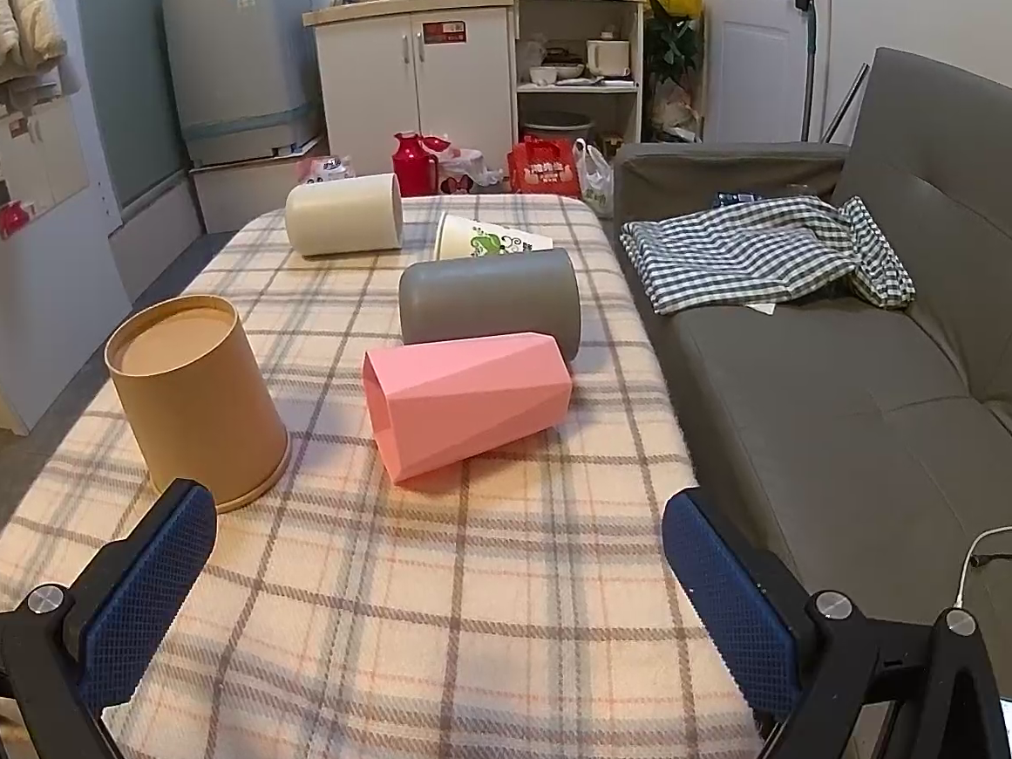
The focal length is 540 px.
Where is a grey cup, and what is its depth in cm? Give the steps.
Position in the image: (489, 304)
Opposite edges: (398, 305), (580, 305)
Span in the image = 580 - 398 = 182 px
Actual span ~ 10.4 cm
Distance from the camera = focal length * actual span / span in the image = 540 * 10.4 / 182 = 30.9 cm
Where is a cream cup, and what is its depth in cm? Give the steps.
Position in the image: (343, 215)
Opposite edges: (340, 179), (347, 253)
Span in the image = sqrt((347 - 340)**2 + (253 - 179)**2) = 74 px
Actual span ~ 6.7 cm
Distance from the camera = focal length * actual span / span in the image = 540 * 6.7 / 74 = 48.9 cm
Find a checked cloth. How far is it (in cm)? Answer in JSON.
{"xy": [766, 256], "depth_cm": 76.9}
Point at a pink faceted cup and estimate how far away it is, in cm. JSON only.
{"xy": [466, 405], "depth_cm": 24.4}
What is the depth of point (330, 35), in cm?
168.1
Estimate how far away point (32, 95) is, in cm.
94.9
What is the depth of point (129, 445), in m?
0.29
